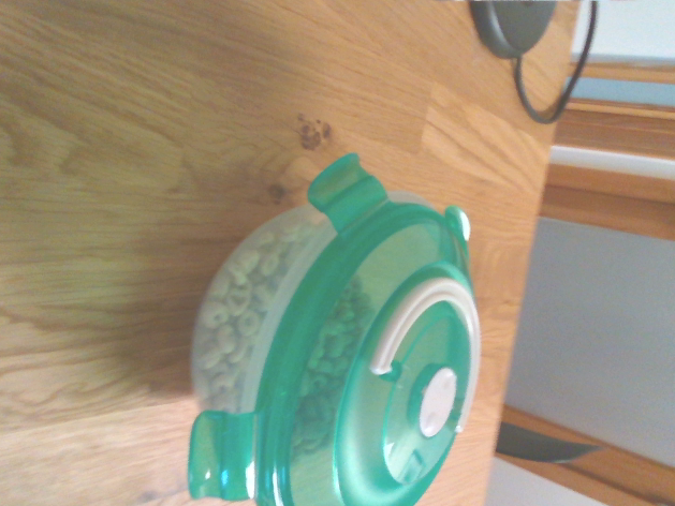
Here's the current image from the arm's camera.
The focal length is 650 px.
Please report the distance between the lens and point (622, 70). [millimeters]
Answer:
About 829 mm
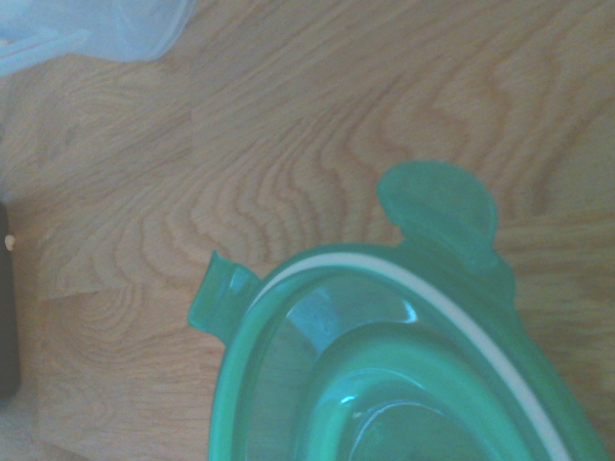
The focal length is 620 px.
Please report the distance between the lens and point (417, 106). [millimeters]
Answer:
About 205 mm
